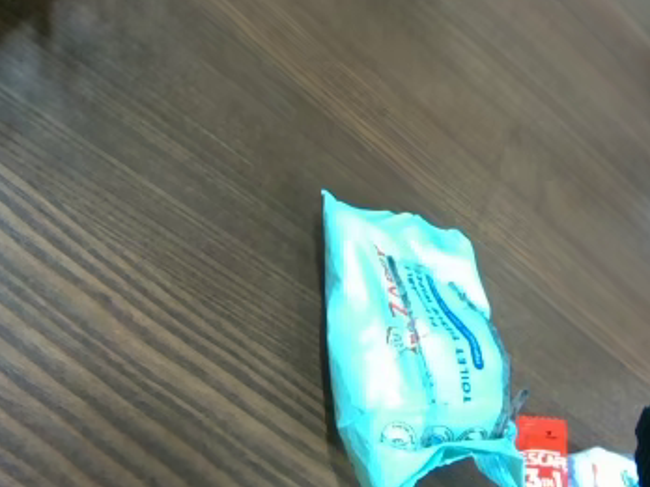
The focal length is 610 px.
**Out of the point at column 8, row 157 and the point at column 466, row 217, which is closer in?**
The point at column 8, row 157

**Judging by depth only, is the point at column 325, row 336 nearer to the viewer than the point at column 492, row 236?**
Yes

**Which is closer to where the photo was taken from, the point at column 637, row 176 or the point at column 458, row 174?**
The point at column 458, row 174

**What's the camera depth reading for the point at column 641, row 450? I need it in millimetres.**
89 millimetres

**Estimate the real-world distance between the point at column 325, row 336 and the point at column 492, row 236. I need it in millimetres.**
125 millimetres

